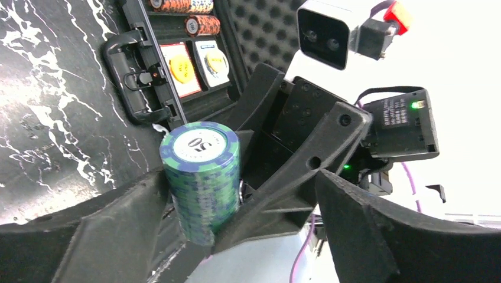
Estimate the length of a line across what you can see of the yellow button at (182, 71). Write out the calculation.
Real size ≈ 4.7 cm
Endpoints: (177, 55), (186, 82)
Size in pixels = √((186 - 177)² + (82 - 55)²) = 28 px
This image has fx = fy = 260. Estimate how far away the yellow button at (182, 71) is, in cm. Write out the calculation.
Distance from the camera = focal length × real size / size in pixels = 260 × 4.7 / 28 = 43.6 cm
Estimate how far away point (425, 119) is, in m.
0.207
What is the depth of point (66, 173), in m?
0.313
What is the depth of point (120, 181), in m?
0.369
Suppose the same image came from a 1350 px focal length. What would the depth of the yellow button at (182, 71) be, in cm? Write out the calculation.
Distance from the camera = focal length × real size / size in pixels = 1350 × 4.7 / 28 = 226.6 cm
